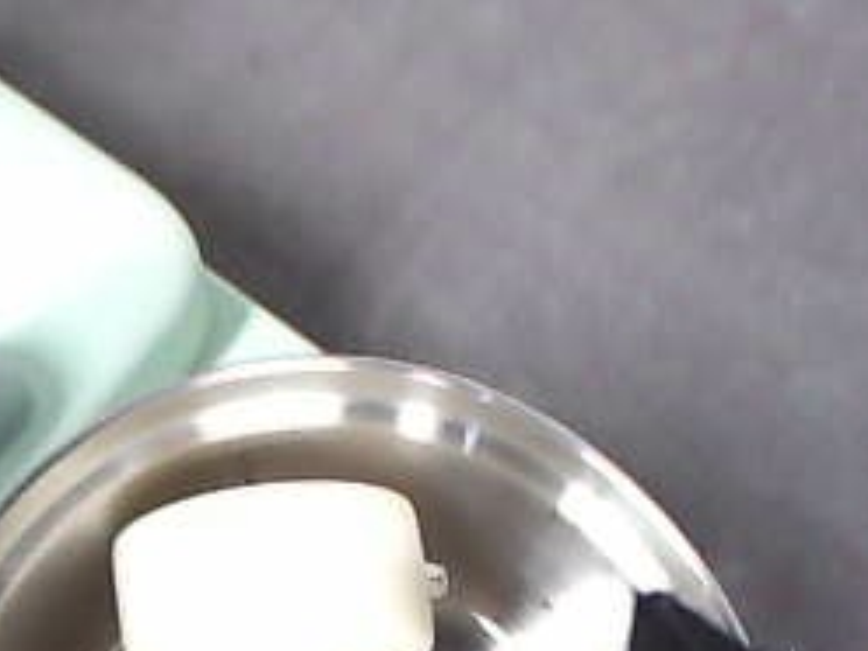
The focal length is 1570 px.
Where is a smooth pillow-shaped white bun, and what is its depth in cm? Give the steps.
Pixel: (278, 586)
Endpoints: (116, 607), (436, 571)
Span in the image = √((436 - 116)² + (607 - 571)²) = 322 px
Actual span ≈ 6.4 cm
Depth = focal length × actual span / span in the image = 1570 × 6.4 / 322 = 31.2 cm
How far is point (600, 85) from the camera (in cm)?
49.4
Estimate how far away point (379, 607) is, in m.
0.30
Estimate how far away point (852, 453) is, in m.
0.44
